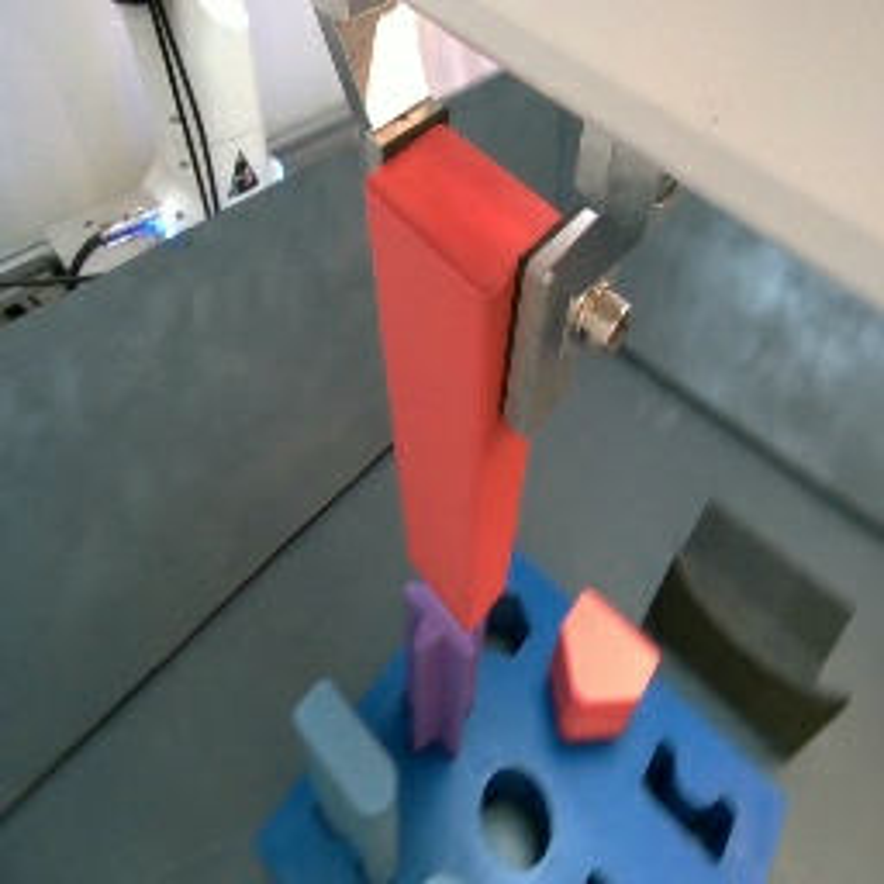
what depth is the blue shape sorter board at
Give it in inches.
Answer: 14.1 inches
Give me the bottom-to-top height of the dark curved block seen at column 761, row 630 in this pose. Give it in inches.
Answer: 2.5 inches
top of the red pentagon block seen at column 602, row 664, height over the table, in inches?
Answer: 4.0 inches
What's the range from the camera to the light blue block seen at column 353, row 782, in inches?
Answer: 9.0 inches
